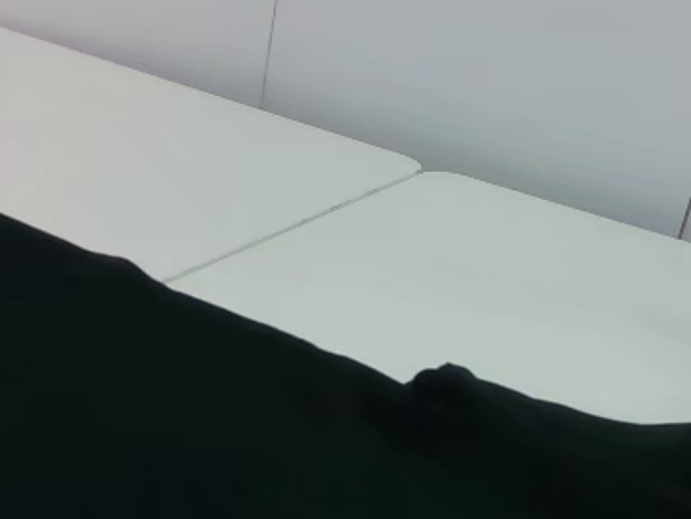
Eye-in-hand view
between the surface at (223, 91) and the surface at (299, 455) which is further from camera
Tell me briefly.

The surface at (223, 91) is the more distant one.

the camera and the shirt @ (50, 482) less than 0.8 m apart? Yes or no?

yes

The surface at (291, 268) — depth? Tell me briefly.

0.66 m, roughly.

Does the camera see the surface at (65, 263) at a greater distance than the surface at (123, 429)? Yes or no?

yes

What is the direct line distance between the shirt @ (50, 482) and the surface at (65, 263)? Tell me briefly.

It's about 0.20 m.

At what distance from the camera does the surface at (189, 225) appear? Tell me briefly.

0.68 m.

